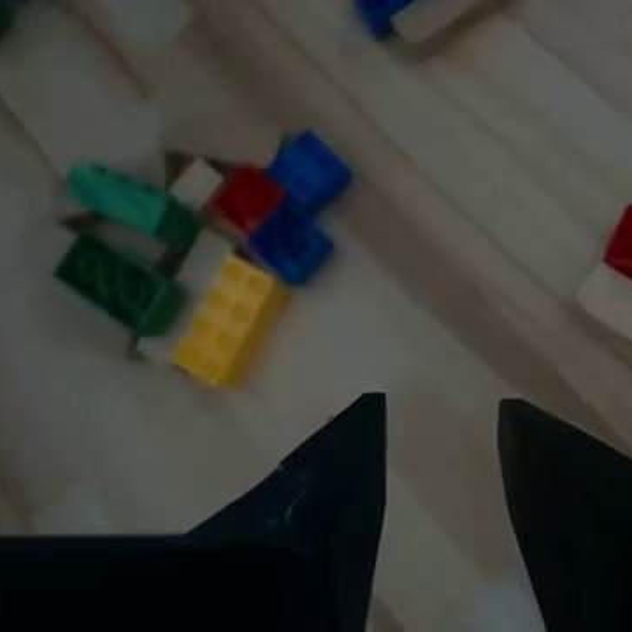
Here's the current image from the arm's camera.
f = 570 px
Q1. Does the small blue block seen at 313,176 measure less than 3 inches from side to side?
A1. yes

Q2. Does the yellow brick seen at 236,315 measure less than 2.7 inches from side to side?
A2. yes

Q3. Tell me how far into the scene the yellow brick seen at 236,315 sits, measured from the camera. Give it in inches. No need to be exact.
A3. about 12 inches

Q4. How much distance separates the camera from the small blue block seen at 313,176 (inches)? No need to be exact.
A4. about 12 inches

